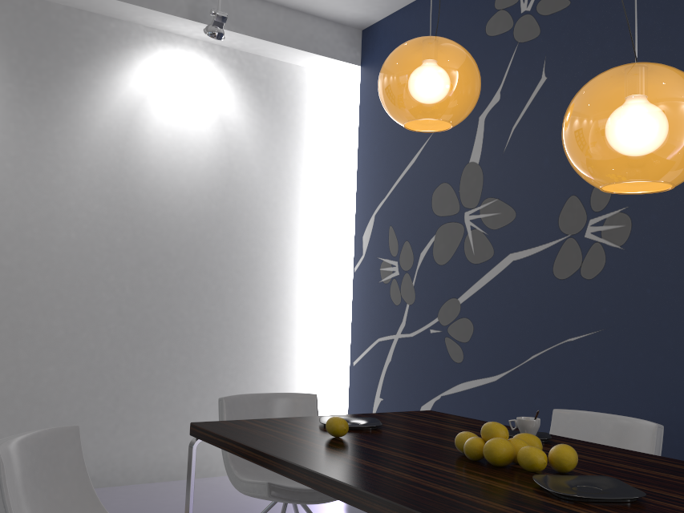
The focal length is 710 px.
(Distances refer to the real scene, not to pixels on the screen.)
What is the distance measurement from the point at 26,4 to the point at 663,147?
436cm

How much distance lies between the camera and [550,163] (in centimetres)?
396

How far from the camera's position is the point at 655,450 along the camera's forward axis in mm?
2839

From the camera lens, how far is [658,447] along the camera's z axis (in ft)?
9.36

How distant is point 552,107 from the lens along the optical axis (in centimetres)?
398

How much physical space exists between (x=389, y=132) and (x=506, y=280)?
1.67m

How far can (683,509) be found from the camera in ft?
5.20

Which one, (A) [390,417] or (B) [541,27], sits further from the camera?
(B) [541,27]

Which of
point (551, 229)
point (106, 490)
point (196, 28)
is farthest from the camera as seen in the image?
point (196, 28)

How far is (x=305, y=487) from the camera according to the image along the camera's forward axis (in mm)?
2931

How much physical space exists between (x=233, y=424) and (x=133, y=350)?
2554 mm

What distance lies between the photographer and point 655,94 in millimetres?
1598

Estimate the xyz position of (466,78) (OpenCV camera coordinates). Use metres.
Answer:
(0.41, -0.59, 2.34)

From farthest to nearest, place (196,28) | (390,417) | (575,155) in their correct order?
(196,28), (390,417), (575,155)

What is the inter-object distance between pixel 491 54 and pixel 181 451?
3.42 metres

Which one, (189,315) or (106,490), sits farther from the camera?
(189,315)

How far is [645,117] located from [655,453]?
5.77ft

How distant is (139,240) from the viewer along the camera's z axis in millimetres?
4970

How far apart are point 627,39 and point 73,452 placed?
317cm

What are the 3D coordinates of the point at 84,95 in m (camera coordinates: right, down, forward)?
(-1.74, -1.09, 4.82)

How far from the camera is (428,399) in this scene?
4682 mm

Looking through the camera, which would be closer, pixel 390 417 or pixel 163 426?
pixel 390 417

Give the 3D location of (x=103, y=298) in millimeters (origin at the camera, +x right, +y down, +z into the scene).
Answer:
(-1606, 283, 4822)
